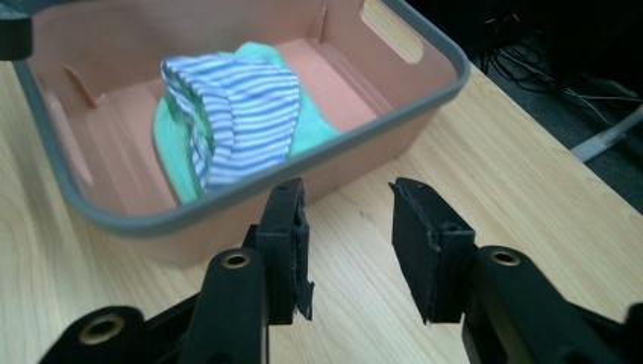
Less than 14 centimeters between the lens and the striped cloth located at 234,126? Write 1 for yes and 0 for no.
0
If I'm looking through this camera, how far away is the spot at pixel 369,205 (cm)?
In this image, the depth of the spot at pixel 369,205 is roughly 27.1 centimeters.
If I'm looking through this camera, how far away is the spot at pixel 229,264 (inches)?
Measured from the camera, the spot at pixel 229,264 is 2.7 inches away.
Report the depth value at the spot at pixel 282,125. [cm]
The spot at pixel 282,125 is at a depth of 26.0 centimeters.
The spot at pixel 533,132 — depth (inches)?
From the viewpoint of this photo, the spot at pixel 533,132 is 14.0 inches away.
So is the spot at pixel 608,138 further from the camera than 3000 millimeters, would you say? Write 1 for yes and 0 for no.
0
